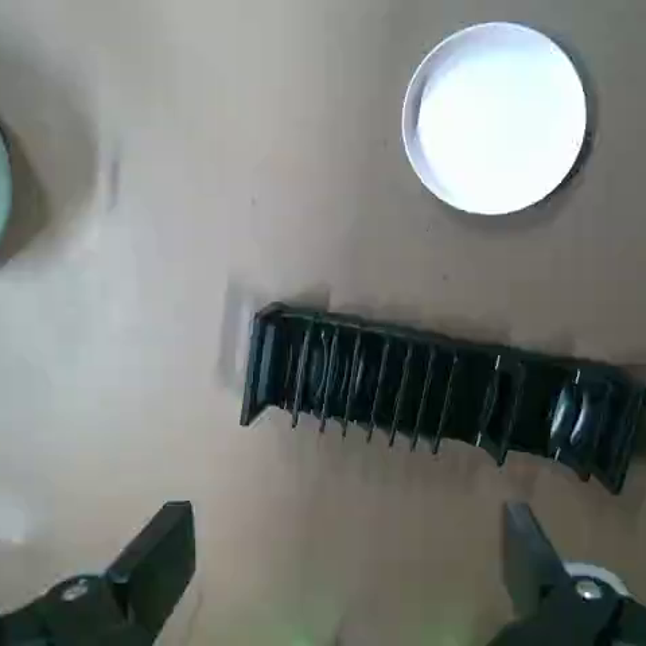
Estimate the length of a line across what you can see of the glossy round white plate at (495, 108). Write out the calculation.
Actual size ~ 18.7 cm
Edge pixels: (403, 119), (586, 119)
Size in the image = 586 - 403 = 183 px
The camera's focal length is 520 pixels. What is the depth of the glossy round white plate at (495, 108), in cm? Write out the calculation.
Distance = focal length * actual size / size in the image = 520 * 18.7 / 183 = 53.1 cm
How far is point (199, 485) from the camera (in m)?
0.633
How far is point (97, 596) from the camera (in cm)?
9.4
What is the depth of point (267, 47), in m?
0.539
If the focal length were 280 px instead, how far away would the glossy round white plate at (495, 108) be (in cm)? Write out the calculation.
Distance = focal length * actual size / size in the image = 280 * 18.7 / 183 = 28.6 cm
